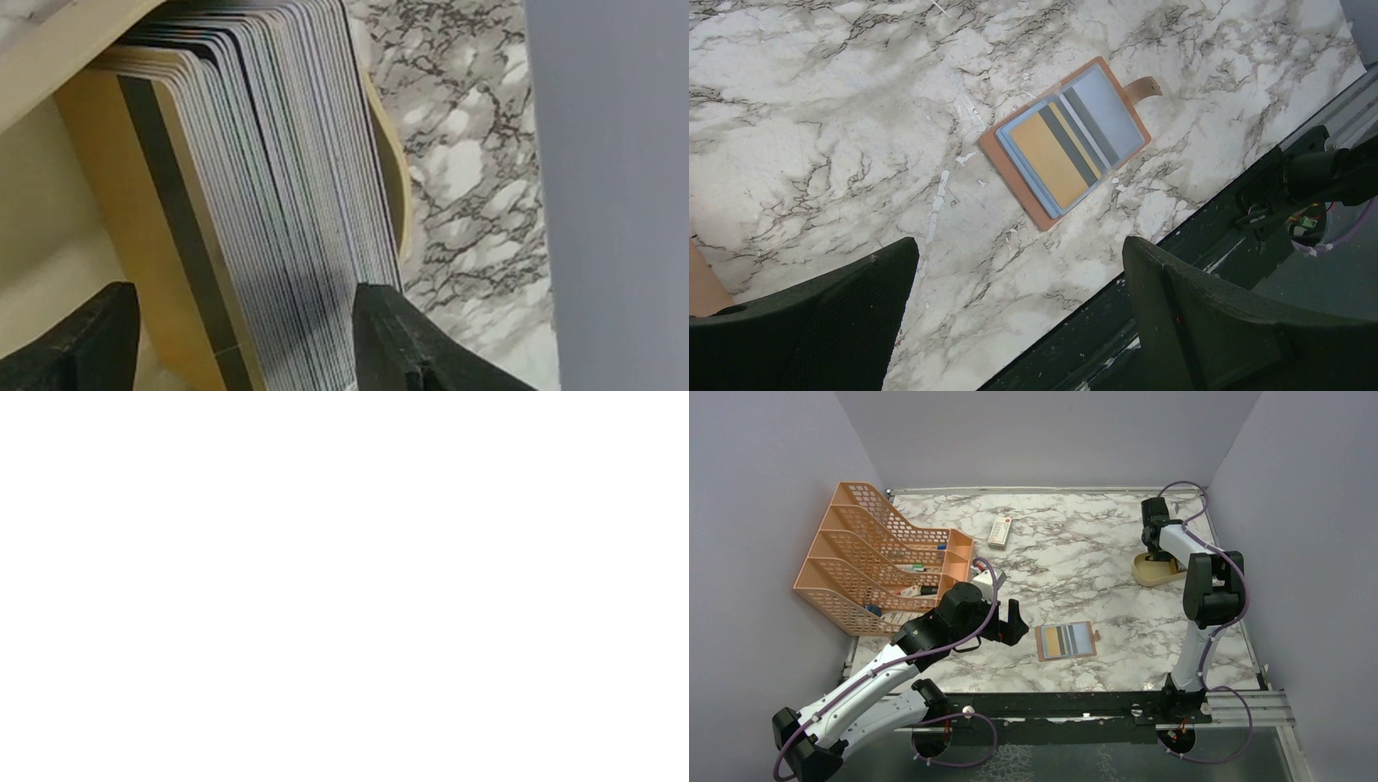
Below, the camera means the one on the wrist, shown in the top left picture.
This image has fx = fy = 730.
Question: If you measured straight from the surface at (286,172) to the surface at (617,64) with a ruler, what would you get?
Answer: 198 mm.

Question: From the camera, how far is the surface at (617,64)?
Answer: 294 mm.

Question: Which is the far one, the surface at (595,53) or the surface at (157,260)?
Answer: The surface at (595,53).

Question: How much distance separates the camera from the surface at (407,134)?
Answer: 244 mm.

Question: Of the two, the surface at (89,363) and the surface at (585,390), which is closest to the camera?
Answer: The surface at (89,363).

Question: What distance is there between the surface at (89,363) and the surface at (157,260)?
Answer: 56 mm.

